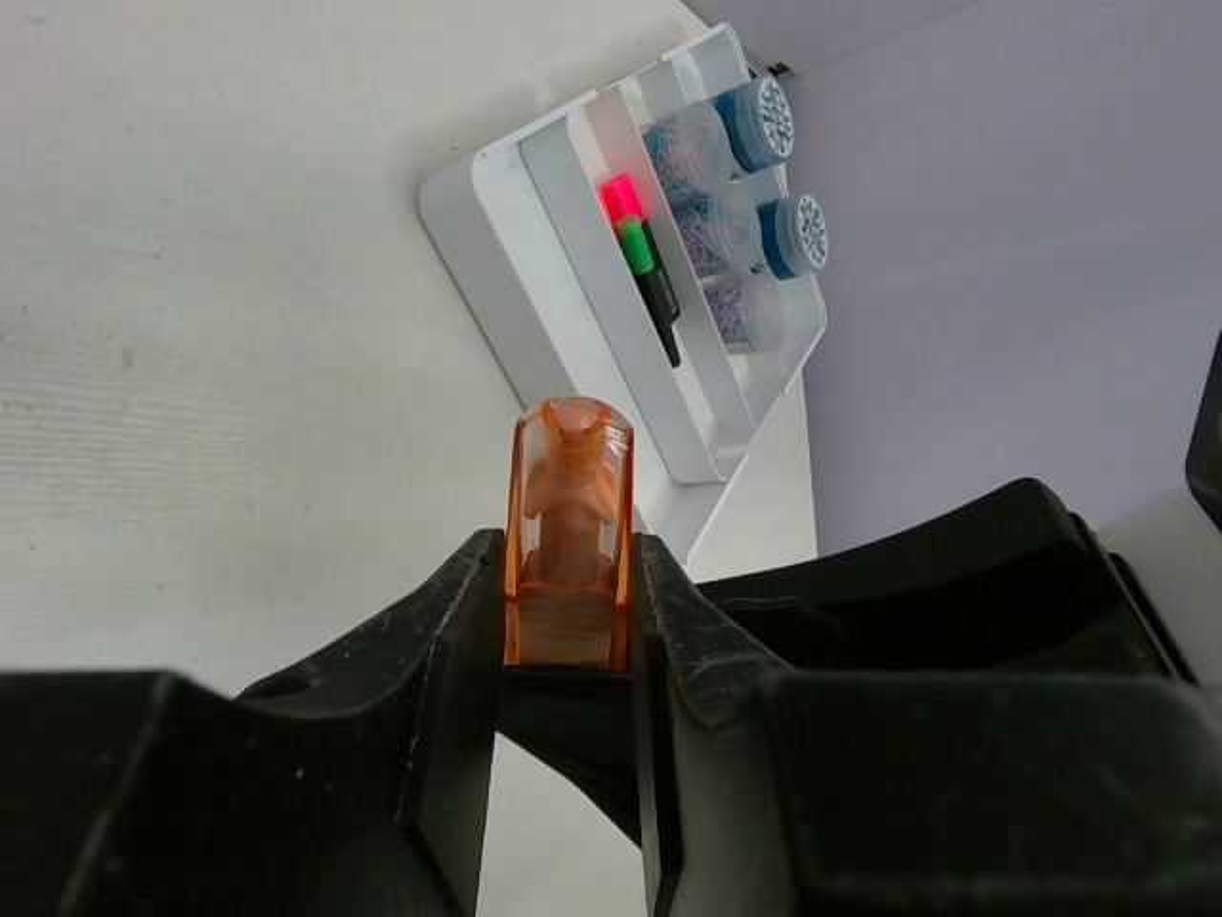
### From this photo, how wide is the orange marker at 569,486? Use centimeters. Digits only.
2.1

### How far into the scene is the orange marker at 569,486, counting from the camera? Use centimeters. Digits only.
12.8

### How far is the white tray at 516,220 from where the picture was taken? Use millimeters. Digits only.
434

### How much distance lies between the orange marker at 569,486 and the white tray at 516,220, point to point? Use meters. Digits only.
0.341

